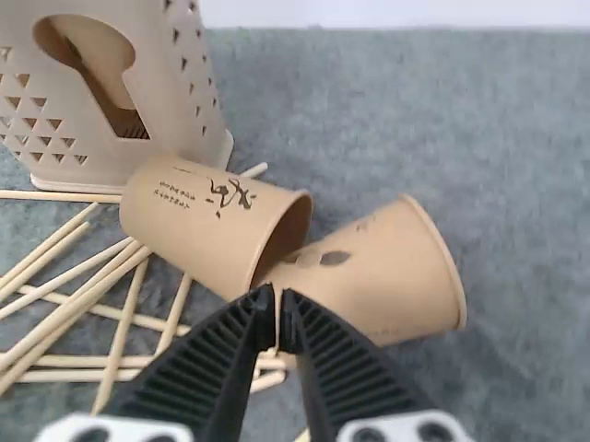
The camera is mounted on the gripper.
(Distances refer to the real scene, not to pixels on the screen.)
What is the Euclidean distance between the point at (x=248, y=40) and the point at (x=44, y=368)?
approximately 30.5 centimeters
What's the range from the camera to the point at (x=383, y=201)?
approximately 27.6 centimeters
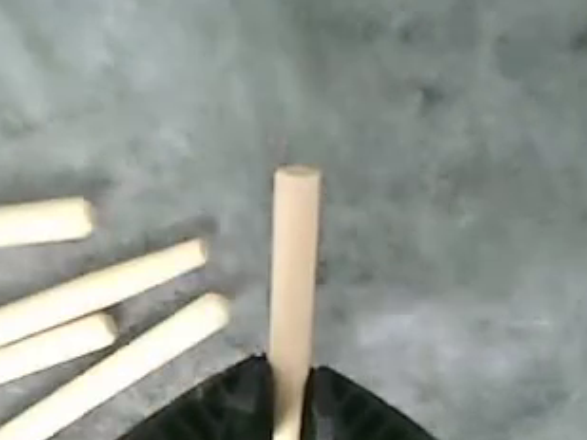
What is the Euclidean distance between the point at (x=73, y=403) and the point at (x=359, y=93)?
approximately 6.9 centimeters
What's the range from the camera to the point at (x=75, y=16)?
approximately 12.1 centimeters
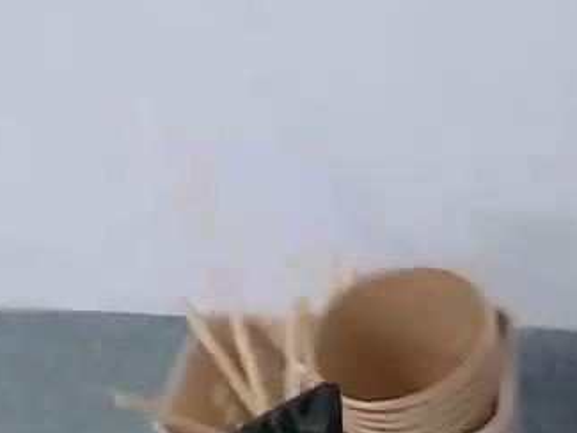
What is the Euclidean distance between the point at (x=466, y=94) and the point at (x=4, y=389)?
approximately 40.3 centimeters
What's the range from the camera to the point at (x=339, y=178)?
approximately 52.2 centimeters
